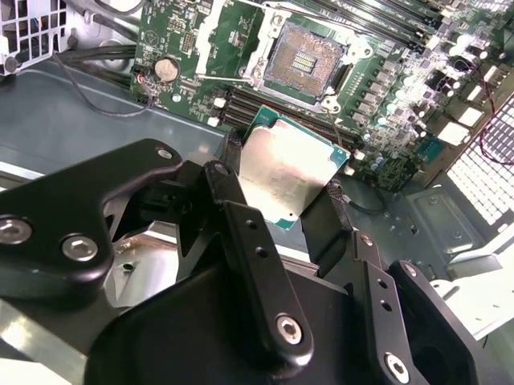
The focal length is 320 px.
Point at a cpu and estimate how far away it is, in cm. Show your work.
Position in the image: (290, 164)
Opposite edges: (248, 138), (317, 194)
Size in pixels = √((317 - 248)² + (194 - 138)²) = 89 px
True size ≈ 4.3 cm
Distance = focal length × true size / size in pixels = 320 × 4.3 / 89 = 15.5 cm
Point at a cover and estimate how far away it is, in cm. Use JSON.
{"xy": [210, 31], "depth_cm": 27.0}
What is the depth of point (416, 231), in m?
0.275
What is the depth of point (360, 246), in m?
0.116
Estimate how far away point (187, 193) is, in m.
0.110
